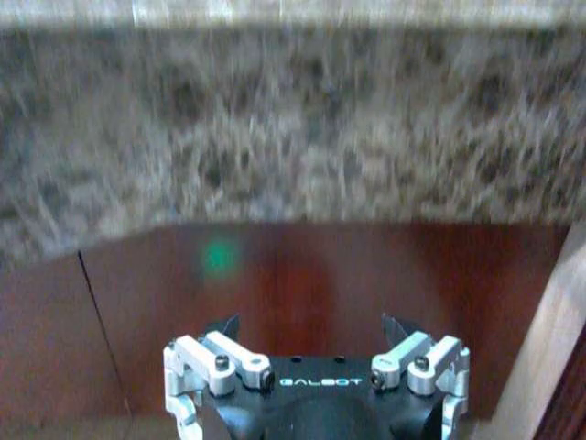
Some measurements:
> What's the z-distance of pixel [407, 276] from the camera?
About 454 mm
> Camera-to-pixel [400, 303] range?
About 467 mm
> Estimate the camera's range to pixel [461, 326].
About 490 mm
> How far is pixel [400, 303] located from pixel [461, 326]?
About 117 mm
